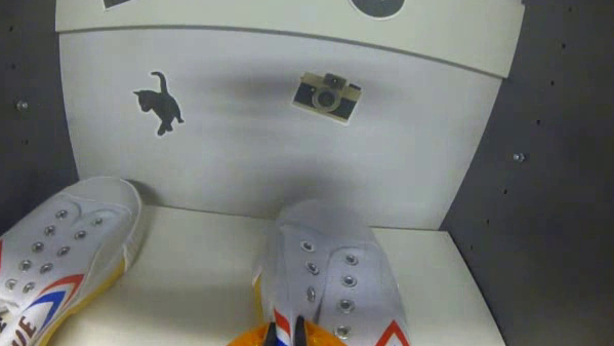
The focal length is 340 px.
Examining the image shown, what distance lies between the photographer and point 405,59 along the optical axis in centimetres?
21.5

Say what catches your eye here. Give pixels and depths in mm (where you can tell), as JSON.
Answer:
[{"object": "white canvas shoe", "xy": [335, 270]}, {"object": "white back panel", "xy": [263, 147], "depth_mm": 246}, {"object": "white cabinet floor", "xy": [187, 301], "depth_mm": 180}]

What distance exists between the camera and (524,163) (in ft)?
0.657

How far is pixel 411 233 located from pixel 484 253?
0.233ft

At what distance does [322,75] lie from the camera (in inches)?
8.64

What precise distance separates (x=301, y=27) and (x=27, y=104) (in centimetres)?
19.9

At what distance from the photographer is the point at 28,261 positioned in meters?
0.132

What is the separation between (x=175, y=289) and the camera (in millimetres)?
186

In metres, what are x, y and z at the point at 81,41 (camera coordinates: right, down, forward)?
(-0.163, -0.114, 0.188)

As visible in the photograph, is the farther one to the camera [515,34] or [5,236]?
[515,34]

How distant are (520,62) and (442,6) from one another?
0.249 feet

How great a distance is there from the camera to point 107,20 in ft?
0.599

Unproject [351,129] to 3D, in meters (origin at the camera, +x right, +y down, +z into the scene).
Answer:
(0.032, -0.036, 0.243)

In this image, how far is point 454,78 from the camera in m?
0.223

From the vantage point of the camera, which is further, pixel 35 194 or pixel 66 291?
pixel 35 194

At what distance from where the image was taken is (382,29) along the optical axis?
20.3 centimetres

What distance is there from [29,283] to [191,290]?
0.332ft
